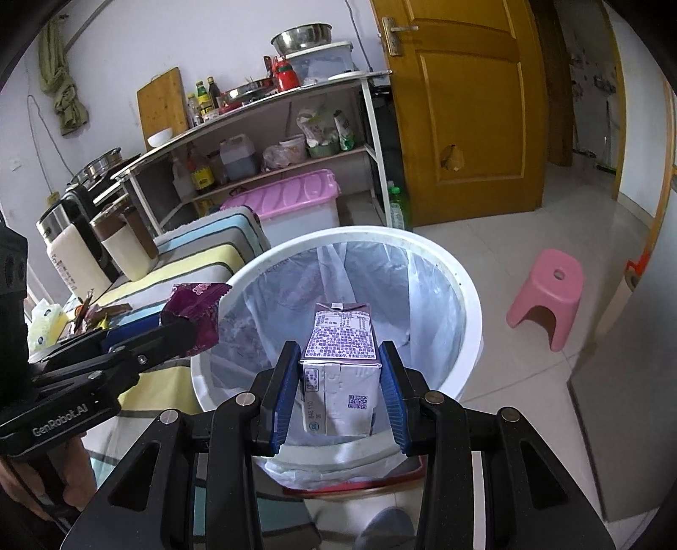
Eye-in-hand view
[request] Given 0.4 m, is the spot at column 323, row 79 nearer the camera than that?
[reply] nope
[request] For this image, determine the depth of the spot at column 533, row 344. Roughly is fine.
[reply] About 0.62 m from the camera.
[request] From where this photo was taken, how far away is the spot at column 355, row 187? Roughly is fine.
[reply] Somewhere near 1.37 m.
[request] In three-dimensional space, how far apart are the spot at column 153, row 227 and the spot at column 228, row 84? Roughly is fine.
[reply] Around 0.80 m, point to point.
